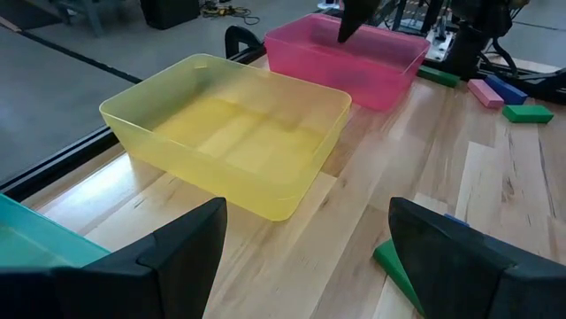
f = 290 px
<question>State the gripper-frame displacement from the fingertips to the teal tray @ (40, 244).
A. 0.241 m to the right, 0.108 m up and 0.127 m forward
B. 0.241 m to the left, 0.108 m down and 0.127 m forward
C. 0.241 m to the left, 0.108 m up and 0.127 m forward
D. 0.241 m to the right, 0.108 m down and 0.127 m forward</question>
<answer>B. 0.241 m to the left, 0.108 m down and 0.127 m forward</answer>
<question>Tell me how much farther the gripper must advance to line up with the yellow tray @ (234, 125).
A. 0.154 m
B. 0.314 m
C. 0.638 m
D. 1.298 m</question>
<answer>B. 0.314 m</answer>
<question>Gripper needs to go left or right to reach the yellow tray @ (234, 125)?
A. right
B. left</question>
<answer>B. left</answer>
